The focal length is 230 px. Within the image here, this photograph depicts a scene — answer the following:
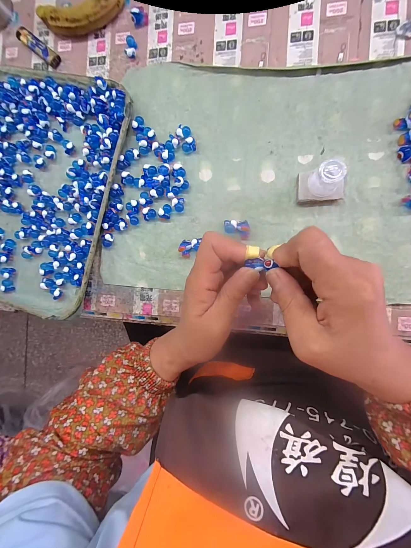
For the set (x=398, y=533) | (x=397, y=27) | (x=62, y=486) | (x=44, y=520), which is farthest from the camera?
(x=397, y=27)

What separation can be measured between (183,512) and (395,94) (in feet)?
1.546

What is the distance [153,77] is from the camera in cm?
31.7

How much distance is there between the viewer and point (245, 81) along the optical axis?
29.7cm

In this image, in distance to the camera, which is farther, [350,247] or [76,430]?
[350,247]

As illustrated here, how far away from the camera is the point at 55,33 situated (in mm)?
338

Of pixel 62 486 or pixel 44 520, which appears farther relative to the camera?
pixel 62 486

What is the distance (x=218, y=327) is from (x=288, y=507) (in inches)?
6.00

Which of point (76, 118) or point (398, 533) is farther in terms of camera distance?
point (76, 118)

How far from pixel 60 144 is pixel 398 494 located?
1.747 ft

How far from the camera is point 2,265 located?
1.138 ft

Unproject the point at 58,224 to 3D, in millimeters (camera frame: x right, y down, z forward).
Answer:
(-213, -71, 330)

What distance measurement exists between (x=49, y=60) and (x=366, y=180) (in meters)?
0.467

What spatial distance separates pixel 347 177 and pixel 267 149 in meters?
0.103

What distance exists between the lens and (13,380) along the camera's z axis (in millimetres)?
1284

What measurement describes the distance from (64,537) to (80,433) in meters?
0.073

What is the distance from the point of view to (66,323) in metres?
1.202

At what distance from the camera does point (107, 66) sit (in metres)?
0.332

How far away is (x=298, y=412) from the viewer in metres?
0.250

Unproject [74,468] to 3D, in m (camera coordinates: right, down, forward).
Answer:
(-0.136, 0.202, 0.237)

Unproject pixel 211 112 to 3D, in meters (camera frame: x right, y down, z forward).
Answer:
(0.009, -0.216, 0.306)

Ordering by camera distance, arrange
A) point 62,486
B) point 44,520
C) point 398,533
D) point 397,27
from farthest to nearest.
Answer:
1. point 397,27
2. point 62,486
3. point 44,520
4. point 398,533

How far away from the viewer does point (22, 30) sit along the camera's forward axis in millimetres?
338
